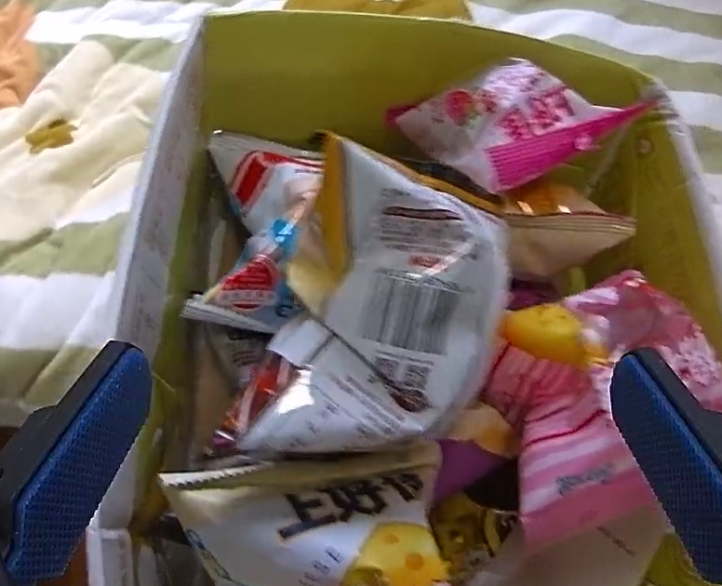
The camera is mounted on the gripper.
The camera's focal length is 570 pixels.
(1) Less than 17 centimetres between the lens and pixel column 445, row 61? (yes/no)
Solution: no
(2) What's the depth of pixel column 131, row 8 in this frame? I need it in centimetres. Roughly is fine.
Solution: 62 centimetres
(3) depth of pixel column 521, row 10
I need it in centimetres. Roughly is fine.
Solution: 72 centimetres
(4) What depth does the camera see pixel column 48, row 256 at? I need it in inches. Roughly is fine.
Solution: 19 inches
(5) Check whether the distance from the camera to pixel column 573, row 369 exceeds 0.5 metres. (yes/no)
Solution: no
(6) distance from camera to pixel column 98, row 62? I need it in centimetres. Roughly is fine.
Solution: 57 centimetres
